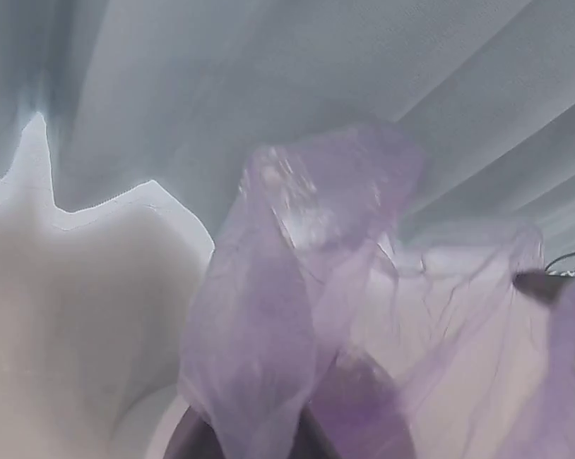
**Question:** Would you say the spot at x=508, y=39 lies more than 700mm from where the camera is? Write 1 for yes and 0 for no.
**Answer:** 0

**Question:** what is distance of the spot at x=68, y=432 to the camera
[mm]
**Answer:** about 322mm

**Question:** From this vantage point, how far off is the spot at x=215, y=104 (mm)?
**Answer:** about 370mm

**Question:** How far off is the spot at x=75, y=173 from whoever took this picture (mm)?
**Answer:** about 336mm

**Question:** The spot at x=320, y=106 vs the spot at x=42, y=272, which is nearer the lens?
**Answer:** the spot at x=320, y=106

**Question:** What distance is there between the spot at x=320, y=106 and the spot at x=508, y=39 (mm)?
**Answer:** about 205mm

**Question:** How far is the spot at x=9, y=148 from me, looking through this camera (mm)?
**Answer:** about 341mm

